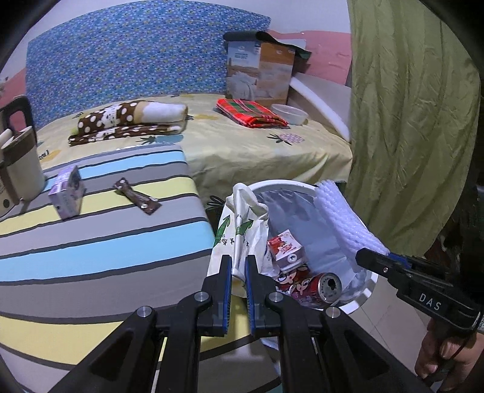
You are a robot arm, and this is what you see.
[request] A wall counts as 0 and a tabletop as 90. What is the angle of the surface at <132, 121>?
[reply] 1°
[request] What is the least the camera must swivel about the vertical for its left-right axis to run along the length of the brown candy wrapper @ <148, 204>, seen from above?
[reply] 25°
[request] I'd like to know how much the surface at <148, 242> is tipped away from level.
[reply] 0°
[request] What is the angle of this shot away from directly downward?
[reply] 52°
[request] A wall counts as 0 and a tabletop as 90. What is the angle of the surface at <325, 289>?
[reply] 80°
